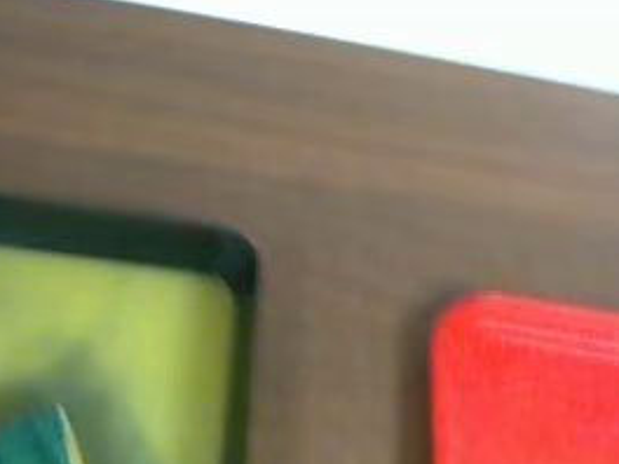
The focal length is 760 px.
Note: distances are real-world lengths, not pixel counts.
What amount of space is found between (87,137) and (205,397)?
0.206 m

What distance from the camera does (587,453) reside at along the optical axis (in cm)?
42.7

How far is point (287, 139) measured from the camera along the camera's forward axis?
21.22 inches

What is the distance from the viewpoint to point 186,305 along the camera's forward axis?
0.430 meters

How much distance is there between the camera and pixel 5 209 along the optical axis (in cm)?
41.4

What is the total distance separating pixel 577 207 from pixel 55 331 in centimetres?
36.9

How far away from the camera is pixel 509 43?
2.011ft

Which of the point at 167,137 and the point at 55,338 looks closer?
the point at 55,338

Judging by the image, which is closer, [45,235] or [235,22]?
[45,235]

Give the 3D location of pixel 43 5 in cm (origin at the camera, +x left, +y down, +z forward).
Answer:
(20.6, -17.5, 57.7)

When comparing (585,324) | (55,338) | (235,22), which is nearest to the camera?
(55,338)

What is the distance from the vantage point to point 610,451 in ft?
1.416

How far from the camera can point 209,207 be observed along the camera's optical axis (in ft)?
1.594

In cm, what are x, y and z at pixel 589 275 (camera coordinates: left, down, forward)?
(-18.6, 2.9, 51.6)

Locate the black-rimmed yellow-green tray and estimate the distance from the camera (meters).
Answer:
(92,305), 0.417 meters

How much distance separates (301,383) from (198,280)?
8.4cm

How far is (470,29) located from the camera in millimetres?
603

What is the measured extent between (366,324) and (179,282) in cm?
11.3
